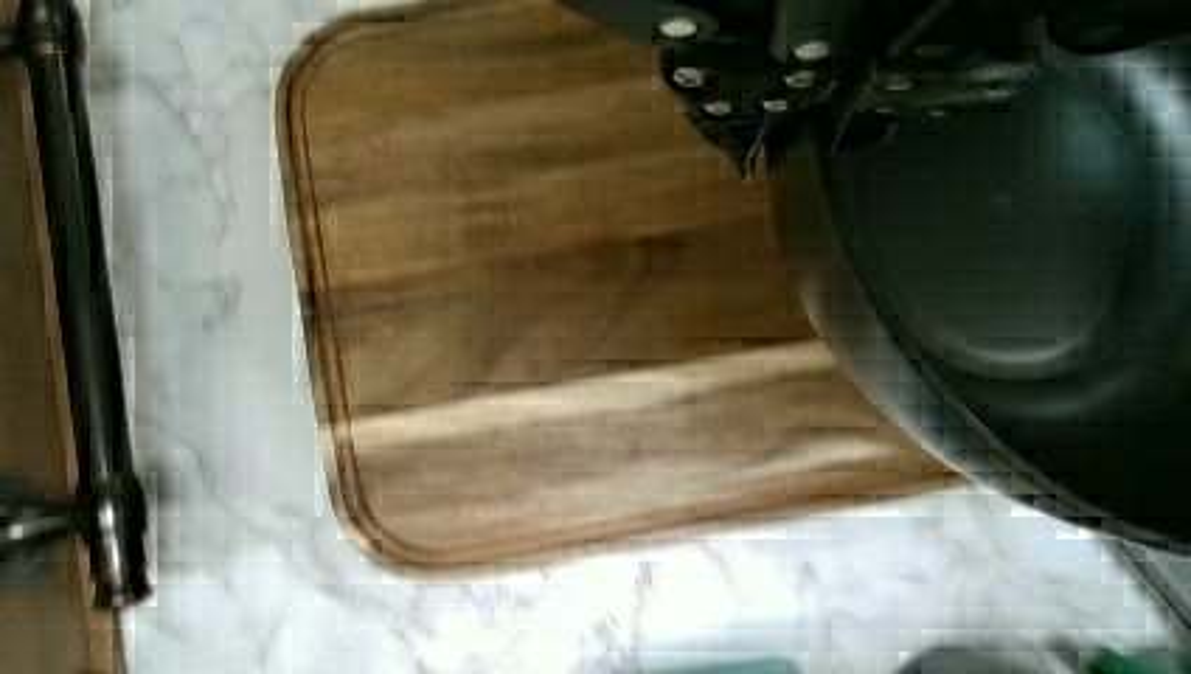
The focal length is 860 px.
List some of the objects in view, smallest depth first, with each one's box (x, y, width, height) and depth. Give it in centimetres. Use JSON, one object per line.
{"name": "wooden cutting board", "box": [0, 56, 124, 618], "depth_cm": 40.2}
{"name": "wooden cutting board", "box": [278, 0, 680, 573], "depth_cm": 45.3}

